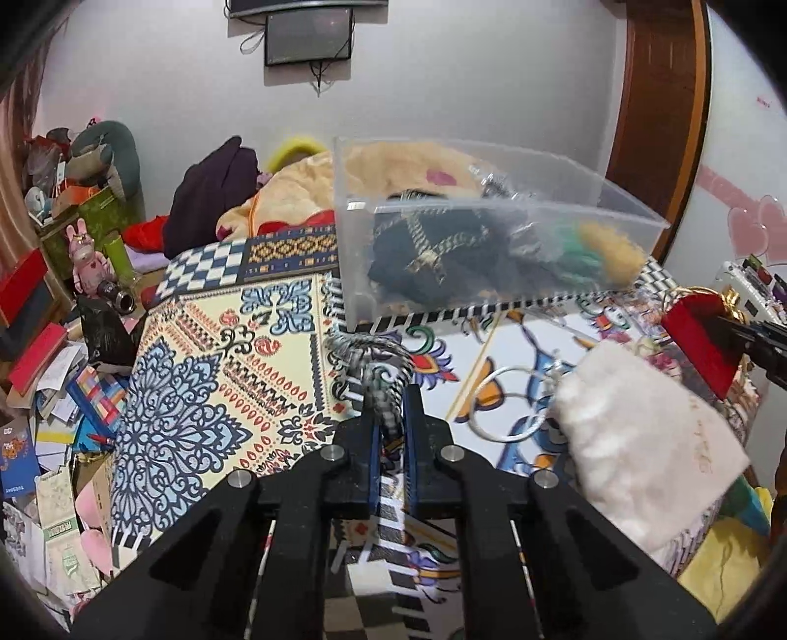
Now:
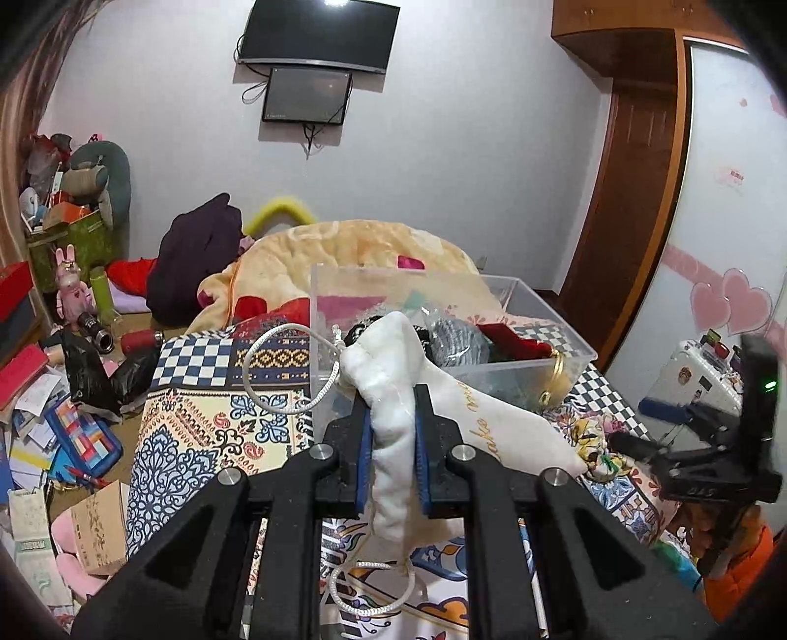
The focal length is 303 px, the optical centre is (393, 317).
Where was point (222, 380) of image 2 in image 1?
[232, 277]
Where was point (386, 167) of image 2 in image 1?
[403, 95]
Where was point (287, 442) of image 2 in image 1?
[310, 330]
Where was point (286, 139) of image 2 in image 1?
[293, 80]
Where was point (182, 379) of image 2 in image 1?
[187, 286]
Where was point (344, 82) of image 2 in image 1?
[346, 18]
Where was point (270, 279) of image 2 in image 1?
[292, 204]
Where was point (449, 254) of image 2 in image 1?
hidden
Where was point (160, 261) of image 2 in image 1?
[175, 209]
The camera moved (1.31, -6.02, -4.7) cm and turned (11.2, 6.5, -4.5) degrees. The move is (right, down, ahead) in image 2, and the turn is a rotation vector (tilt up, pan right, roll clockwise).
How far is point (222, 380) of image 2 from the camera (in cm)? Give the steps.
In image 1: (232, 277)
Lens distortion: too large to triangulate
Depth by eye ~ 24.6 cm
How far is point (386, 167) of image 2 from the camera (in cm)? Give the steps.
In image 1: (403, 95)
Lens distortion: too large to triangulate
Depth by eye ~ 148.9 cm
